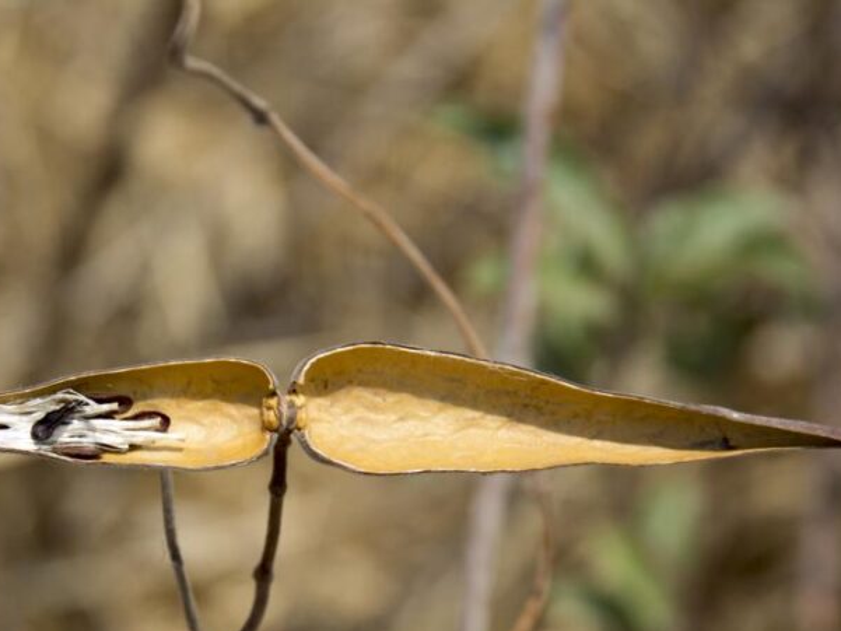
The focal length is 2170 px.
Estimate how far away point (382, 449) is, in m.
0.22
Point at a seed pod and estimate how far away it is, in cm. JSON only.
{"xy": [333, 420], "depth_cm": 22.6}
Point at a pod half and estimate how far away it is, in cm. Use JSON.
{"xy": [514, 420], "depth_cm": 22.3}
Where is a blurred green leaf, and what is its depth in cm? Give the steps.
Position in the image: (721, 246)
Edges: (641, 246), (796, 246)
Size in pixels = 796 − 641 = 155 px
Actual size ≈ 3.2 cm
Distance from the camera = focal length × actual size ÷ size in pixels = 2170 × 3.2 ÷ 155 = 44.8 cm
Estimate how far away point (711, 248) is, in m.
0.44
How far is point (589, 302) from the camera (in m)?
0.44
